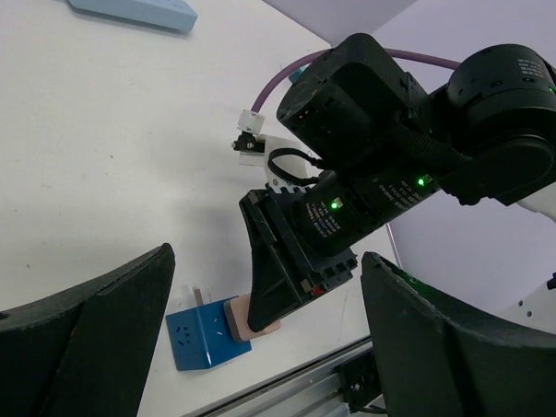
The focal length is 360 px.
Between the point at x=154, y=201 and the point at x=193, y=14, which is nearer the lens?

The point at x=154, y=201

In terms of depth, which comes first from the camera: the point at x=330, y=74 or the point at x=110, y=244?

The point at x=330, y=74

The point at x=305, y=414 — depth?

~0.468 m

